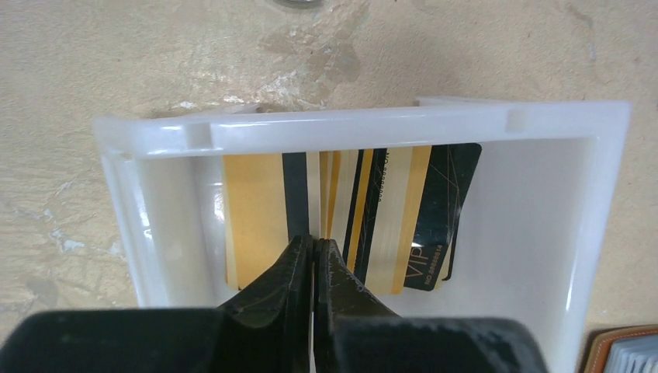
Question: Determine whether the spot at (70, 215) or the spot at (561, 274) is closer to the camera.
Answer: the spot at (561, 274)

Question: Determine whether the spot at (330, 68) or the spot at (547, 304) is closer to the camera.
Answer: the spot at (547, 304)

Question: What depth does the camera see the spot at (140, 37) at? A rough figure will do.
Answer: 15 cm

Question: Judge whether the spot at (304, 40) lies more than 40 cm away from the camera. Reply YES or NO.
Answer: NO

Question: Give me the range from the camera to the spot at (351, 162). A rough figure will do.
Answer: 15 cm

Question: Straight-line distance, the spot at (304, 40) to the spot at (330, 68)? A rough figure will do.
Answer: 2 cm

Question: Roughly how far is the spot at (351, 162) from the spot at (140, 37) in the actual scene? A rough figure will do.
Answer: 11 cm

